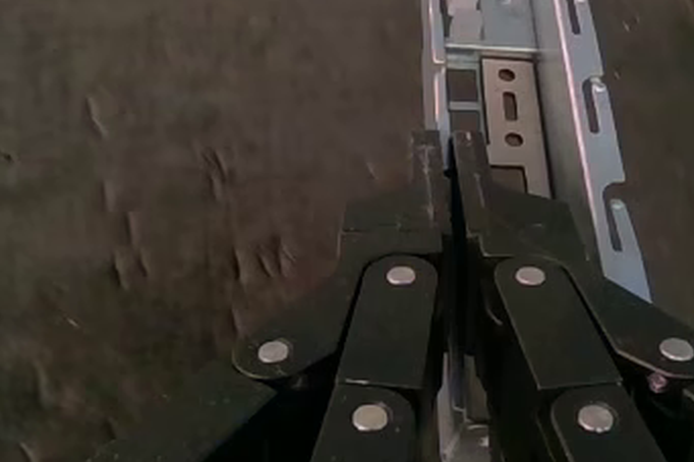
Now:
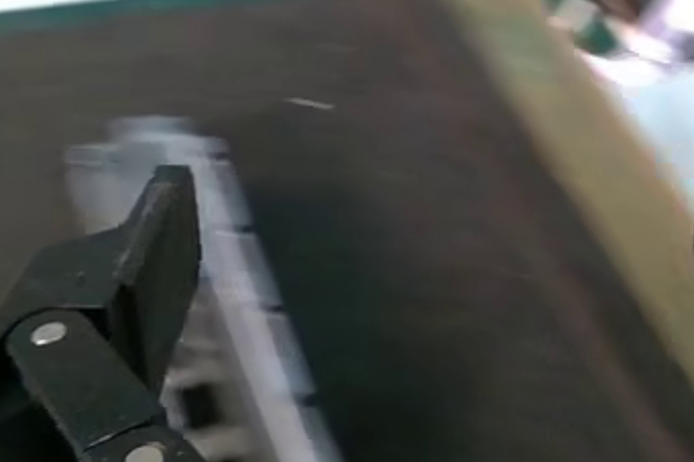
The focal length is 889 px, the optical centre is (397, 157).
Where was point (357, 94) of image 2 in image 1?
[642, 76]
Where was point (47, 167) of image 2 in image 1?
[323, 107]
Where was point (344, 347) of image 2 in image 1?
hidden
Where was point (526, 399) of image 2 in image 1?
out of view
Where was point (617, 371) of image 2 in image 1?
out of view
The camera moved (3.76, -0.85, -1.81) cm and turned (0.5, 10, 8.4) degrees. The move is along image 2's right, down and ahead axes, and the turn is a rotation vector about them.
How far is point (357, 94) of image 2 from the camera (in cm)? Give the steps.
Same point in image 1: (642, 76)
Lens distortion: small
With the camera's turn undone = (642, 76) rotated by (-0.5, -10, -8.4) degrees = (468, 63)
Parallax in x = 468 - 357 = 111 px
Pixels from centre = 468 - 397 = 71 px
Depth = (focal length * move right - pixels from centre * move ahead) / parallax = (889 * 3.76 - 71 * (-1.81)) / 111 = (3342.64 - (-128.51)) / 111 = 3471.15 / 111 = 31.3 cm
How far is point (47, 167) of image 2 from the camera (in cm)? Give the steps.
Same point in image 1: (323, 107)
Lens distortion: small
With the camera's turn undone = (323, 107) rotated by (-0.5, -10, -8.4) degrees = (157, 137)
Parallax in x = 157 - 47 = 110 px
Pixels from centre = 157 - 397 = -240 px
Depth = (focal length * move right - pixels from centre * move ahead) / parallax = (889 * 3.76 - (-240) * (-1.81)) / 110 = (3342.64 - 434.4) / 110 = 2908.24 / 110 = 26.4 cm
